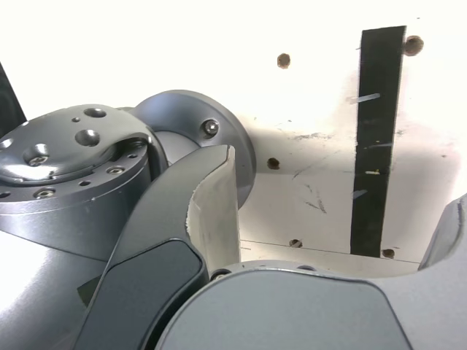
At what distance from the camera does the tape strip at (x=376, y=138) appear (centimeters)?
Approx. 16.9 cm.

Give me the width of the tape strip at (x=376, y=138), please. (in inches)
Approx. 0.8 in.

